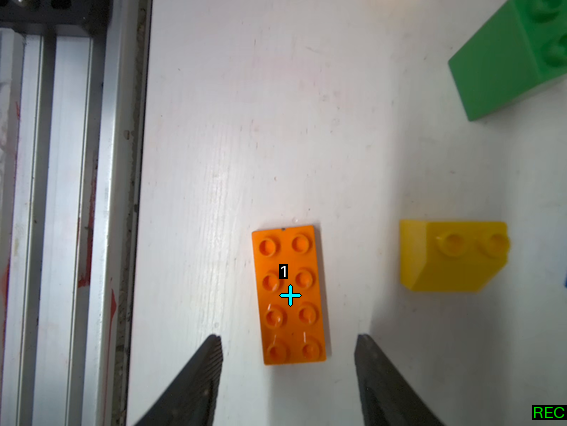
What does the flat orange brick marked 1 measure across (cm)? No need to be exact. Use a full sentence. From the image, the width of the flat orange brick marked 1 is estimated at 3 centimeters.
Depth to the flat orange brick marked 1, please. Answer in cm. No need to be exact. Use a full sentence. Measured from the camera, the flat orange brick marked 1 is 12 centimeters away.
